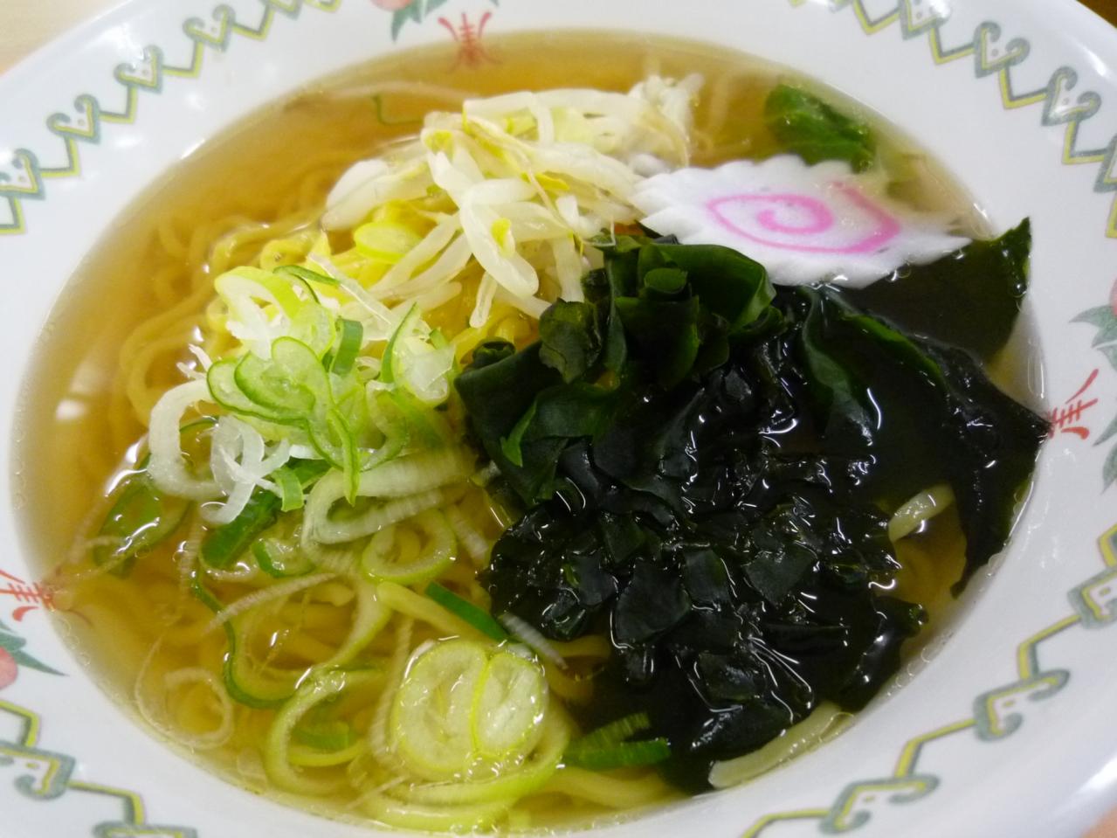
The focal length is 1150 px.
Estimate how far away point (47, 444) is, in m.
0.188
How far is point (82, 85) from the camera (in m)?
0.208
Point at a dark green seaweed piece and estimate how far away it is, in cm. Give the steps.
Pixel: (731, 488)
Edge pixels: (493, 546), (1034, 457)
Apparent size = sqrt((1034 - 493)**2 + (546 - 457)**2) = 548 px
Real size ~ 8.0 cm
Distance = focal length * real size / apparent size = 1150 * 8.0 / 548 = 16.8 cm
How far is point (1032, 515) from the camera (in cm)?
16.0
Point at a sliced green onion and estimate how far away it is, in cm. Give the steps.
Pixel: (291, 723)
Edge pixels: (279, 786), (334, 669)
Apparent size = sqrt((334 - 279)**2 + (786 - 669)**2) = 129 px
Real size ~ 1.8 cm
Distance = focal length * real size / apparent size = 1150 * 1.8 / 129 = 16.0 cm
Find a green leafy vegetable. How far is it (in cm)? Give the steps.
Pixel: (817, 128)
Edge pixels: (765, 101), (875, 157)
Apparent size = sqrt((875 - 765)**2 + (157 - 101)**2) = 123 px
Real size ~ 2.4 cm
Distance = focal length * real size / apparent size = 1150 * 2.4 / 123 = 22.4 cm
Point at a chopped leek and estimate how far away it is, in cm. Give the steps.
Pixel: (465, 709)
Edge pixels: (390, 740), (545, 680)
Apparent size = sqrt((545 - 390)**2 + (740 - 680)**2) = 166 px
Real size ~ 2.3 cm
Distance = focal length * real size / apparent size = 1150 * 2.3 / 166 = 15.9 cm
